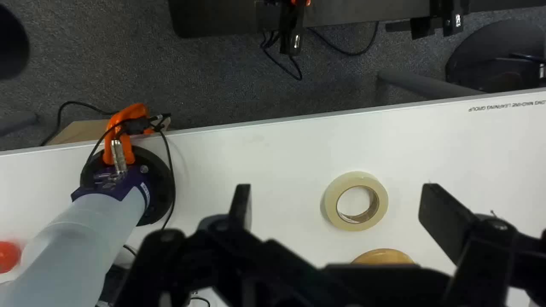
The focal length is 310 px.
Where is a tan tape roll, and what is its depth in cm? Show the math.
Pixel: (353, 223)
Edge pixels: (332, 224), (377, 180)
Apparent size = √((377 − 332)² + (224 − 180)²) = 63 px
Real size ≈ 11.7 cm
Depth = focal length × real size ÷ apparent size = 310 × 11.7 ÷ 63 = 57.6 cm
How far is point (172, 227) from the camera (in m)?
0.607
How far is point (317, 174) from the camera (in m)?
0.582
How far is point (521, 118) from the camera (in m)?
0.569
